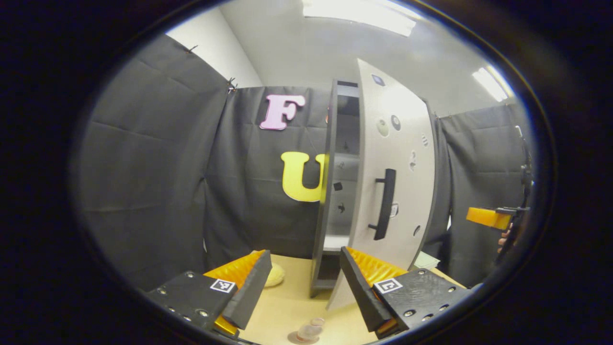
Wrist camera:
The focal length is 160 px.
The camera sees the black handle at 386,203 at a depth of 177 millimeters.
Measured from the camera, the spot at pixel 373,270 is 87 millimeters away.
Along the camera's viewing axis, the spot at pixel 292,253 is 844 millimeters out.
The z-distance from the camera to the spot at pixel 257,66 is 1861 millimeters.
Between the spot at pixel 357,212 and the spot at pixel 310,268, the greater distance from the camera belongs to the spot at pixel 310,268.
